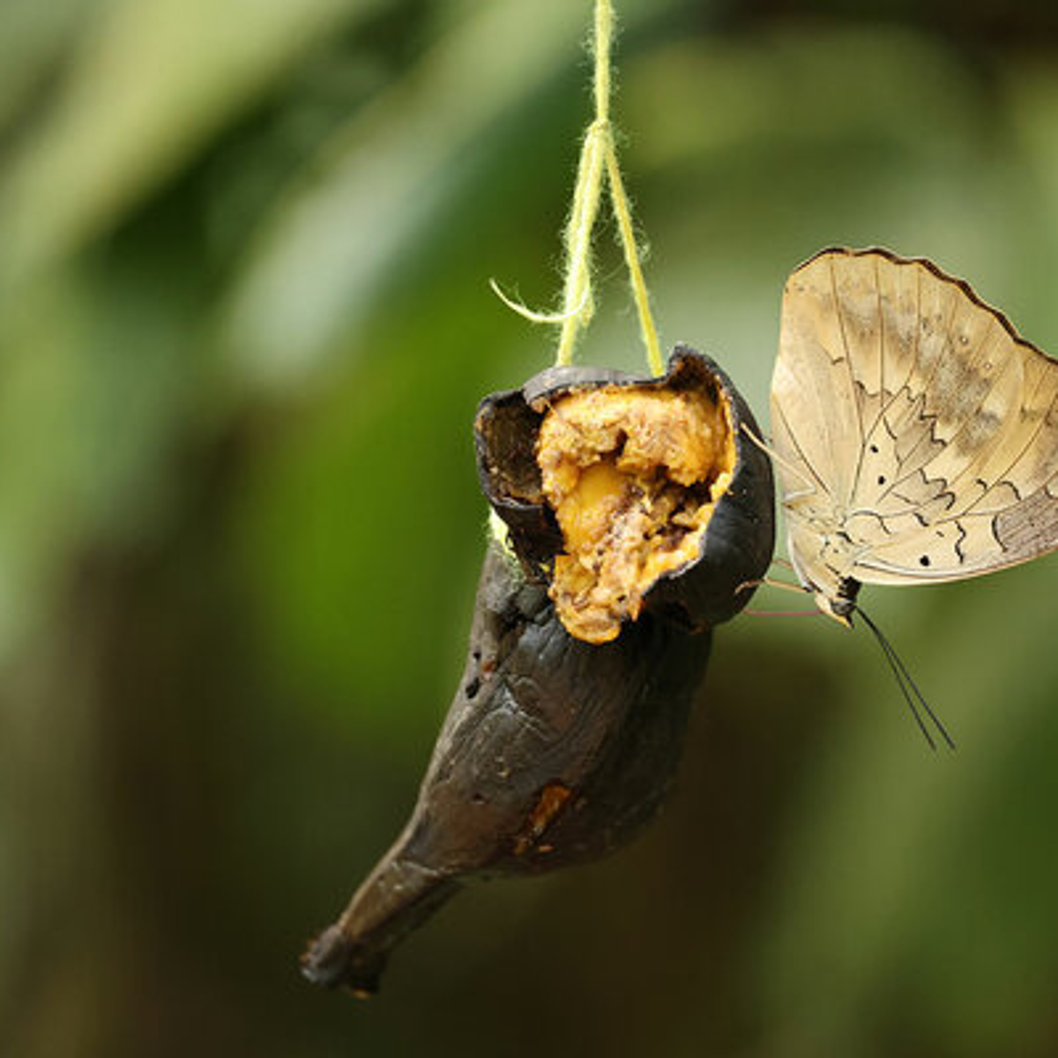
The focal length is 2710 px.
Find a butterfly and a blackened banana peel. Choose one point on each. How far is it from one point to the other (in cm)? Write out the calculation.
Butterfly: pixel (940, 435), depth: about 38.0 cm
Blackened banana peel: pixel (593, 670), depth: about 37.8 cm
Offset in the image plane: about 5.9 cm
Depth offset = 38.0 - 37.8 = 0.2 cm
Total distance = sqrt(offset in the image plane^2 + depth offset^2) = sqrt(5.9^2 + 0.2^2) = 5.9 cm
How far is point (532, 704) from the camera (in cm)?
38.0
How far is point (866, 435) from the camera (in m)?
0.383
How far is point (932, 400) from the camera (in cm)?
37.8
